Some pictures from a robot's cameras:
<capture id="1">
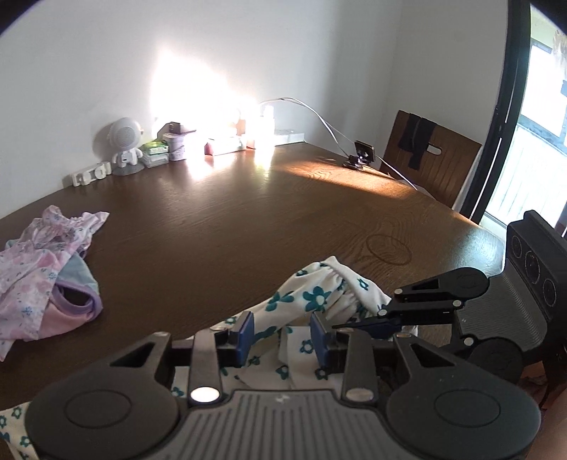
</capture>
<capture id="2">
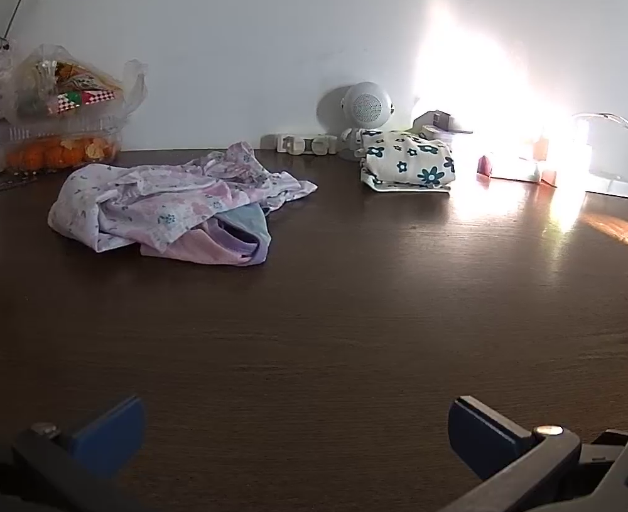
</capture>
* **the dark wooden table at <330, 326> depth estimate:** 0.328 m
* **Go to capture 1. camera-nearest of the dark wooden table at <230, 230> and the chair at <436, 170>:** The dark wooden table
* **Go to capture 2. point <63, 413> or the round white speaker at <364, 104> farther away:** The round white speaker at <364, 104>
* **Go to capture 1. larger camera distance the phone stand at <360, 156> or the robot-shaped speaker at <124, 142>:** The phone stand
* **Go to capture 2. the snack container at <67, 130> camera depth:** 0.629 m
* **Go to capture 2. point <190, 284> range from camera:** 0.368 m
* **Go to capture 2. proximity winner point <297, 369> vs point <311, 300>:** Point <297, 369>
